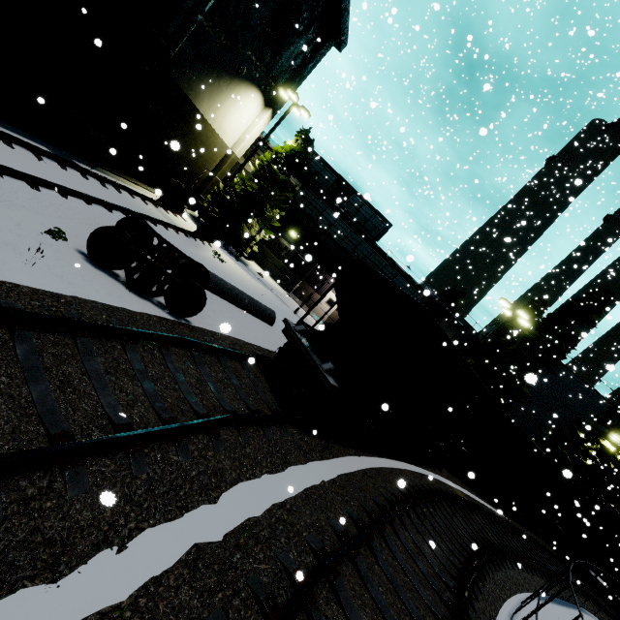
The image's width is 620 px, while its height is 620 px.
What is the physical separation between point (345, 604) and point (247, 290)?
1330 cm

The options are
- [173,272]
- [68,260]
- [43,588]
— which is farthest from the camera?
[173,272]

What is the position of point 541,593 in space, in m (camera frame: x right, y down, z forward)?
(6.39, 7.83, 8.57)

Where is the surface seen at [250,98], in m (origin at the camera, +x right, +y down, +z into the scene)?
(-3.67, -13.05, 19.11)

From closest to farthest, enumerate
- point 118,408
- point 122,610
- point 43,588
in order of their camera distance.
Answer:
point 43,588 < point 122,610 < point 118,408

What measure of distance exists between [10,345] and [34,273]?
6.93ft

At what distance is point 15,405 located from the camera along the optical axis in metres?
3.40

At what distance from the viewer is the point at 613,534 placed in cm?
2177

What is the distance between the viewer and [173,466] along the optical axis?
14.1 feet

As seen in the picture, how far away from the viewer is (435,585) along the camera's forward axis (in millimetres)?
6770

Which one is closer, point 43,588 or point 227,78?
point 43,588

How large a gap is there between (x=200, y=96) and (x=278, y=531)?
1881 cm

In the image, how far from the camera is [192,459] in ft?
15.2

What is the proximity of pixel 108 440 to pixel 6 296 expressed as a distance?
281 cm

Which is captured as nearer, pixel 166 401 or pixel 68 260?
pixel 166 401

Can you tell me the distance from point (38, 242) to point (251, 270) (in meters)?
15.4

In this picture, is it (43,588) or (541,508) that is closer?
(43,588)

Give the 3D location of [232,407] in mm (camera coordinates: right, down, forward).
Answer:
(-1607, 2032, 6469)

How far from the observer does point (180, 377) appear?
5930mm

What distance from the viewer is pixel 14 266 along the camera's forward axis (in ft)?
16.9

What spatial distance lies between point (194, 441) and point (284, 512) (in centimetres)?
199

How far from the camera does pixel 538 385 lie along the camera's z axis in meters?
33.4

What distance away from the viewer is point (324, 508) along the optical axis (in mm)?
6133
